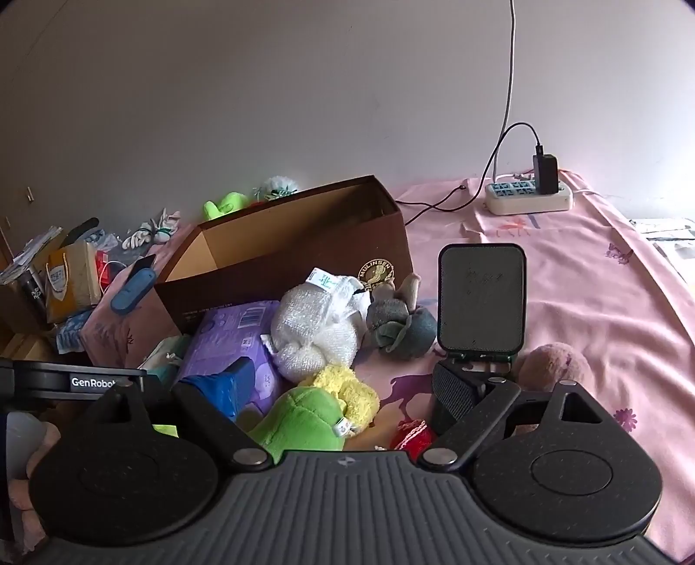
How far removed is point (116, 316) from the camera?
0.583m

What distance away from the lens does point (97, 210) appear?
3.110 ft

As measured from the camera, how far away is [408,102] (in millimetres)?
635

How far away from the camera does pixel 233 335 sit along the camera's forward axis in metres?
0.304

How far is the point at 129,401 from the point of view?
0.067 meters

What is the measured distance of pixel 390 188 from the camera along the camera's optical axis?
752 millimetres

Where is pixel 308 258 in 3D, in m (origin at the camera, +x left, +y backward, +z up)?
(0.039, -0.320, 0.024)

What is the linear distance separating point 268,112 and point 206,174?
0.258 m

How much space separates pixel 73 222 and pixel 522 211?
1572 millimetres

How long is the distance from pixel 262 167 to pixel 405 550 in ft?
2.788

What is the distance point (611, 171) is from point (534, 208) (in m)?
0.404

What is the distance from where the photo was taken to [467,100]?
1.978 ft

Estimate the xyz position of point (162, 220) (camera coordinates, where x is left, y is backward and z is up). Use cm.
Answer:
(57.1, -87.4, 19.5)

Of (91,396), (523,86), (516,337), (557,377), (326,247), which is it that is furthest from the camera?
(523,86)

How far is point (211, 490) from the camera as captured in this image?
44 millimetres

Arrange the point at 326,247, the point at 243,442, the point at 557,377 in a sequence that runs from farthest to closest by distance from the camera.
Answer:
the point at 326,247, the point at 557,377, the point at 243,442

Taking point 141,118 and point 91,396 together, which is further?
point 141,118

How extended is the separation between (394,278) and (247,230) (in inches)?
11.87

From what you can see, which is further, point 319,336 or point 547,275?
point 547,275

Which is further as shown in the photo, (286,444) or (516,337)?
(516,337)

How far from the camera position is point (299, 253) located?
1.039 feet

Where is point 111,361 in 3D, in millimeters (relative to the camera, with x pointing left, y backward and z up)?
(513, -553, -170)

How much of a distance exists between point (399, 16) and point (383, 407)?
0.729m
